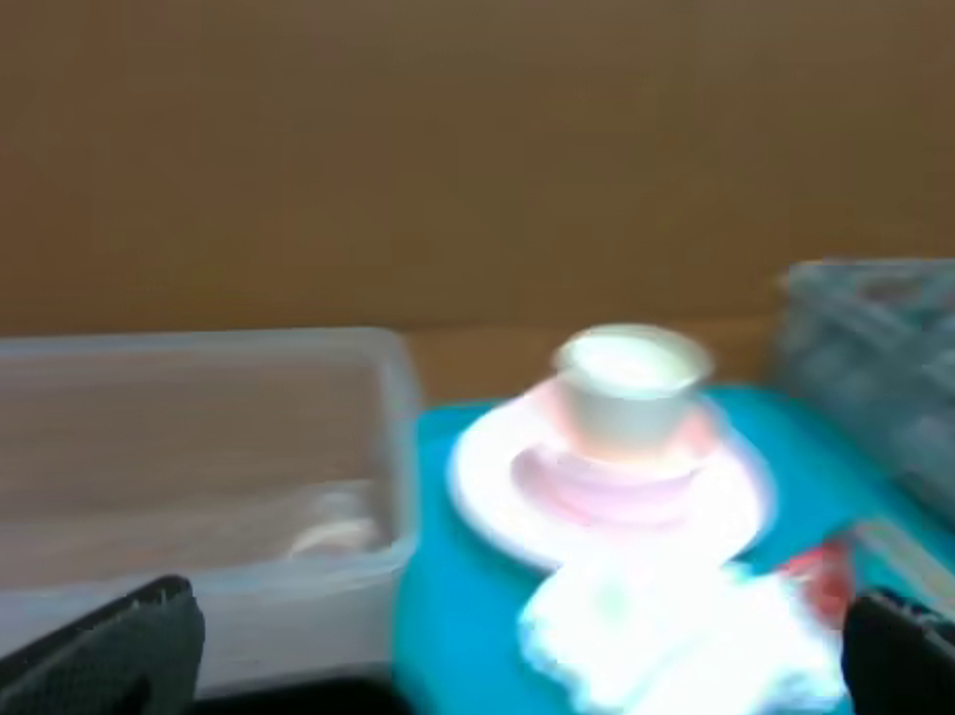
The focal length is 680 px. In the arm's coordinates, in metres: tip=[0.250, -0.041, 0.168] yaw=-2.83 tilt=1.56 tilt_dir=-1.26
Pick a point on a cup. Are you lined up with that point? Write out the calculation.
Cup: pixel (632, 365)
Where the gripper would land if lowered vertically: below the image
Error right in the image ≈ 0.066 m
Error up in the image ≈ 0.277 m
Image right, in the arm's axes = (cos(yaw), sin(yaw)) = (cos(-2.83), sin(-2.83)) = (-0.952, -0.307)
Image up, in the arm's axes = (-sin(yaw), cos(yaw)) = (0.307, -0.952)
Move = error right × image right + error up × image up = 0.066 × (-0.952, -0.307) + 0.277 × (0.307, -0.952) = (0.022, -0.284) m
Target = tip + move = (0.250, -0.041) + (0.022, -0.284) = (0.272, -0.325) m
Distance to move = √(0.022² + (-0.284)²) = 0.285 m
Lined up (within 0.02 m)? 0.285 ≥ 0.02, so no
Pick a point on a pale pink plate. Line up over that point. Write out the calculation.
Pale pink plate: pixel (550, 535)
Where the gripper would land if lowered vertically: below the image
Error right in the image ≈ 0.023 m
Error up in the image ≈ 0.212 m
Image right, in the arm's axes = (cos(yaw), sin(yaw)) = (cos(-2.83), sin(-2.83)) = (-0.952, -0.307)
Image up, in the arm's axes = (-sin(yaw), cos(yaw)) = (0.307, -0.952)
Move = error right × image right + error up × image up = 0.023 × (-0.952, -0.307) + 0.212 × (0.307, -0.952) = (0.043, -0.209) m
Target = tip + move = (0.250, -0.041) + (0.043, -0.209) = (0.293, -0.250) m
Distance to move = √(0.043² + (-0.209)²) = 0.213 m
Already lined up (within 0.02 m)? 0.213 ≥ 0.02, so no
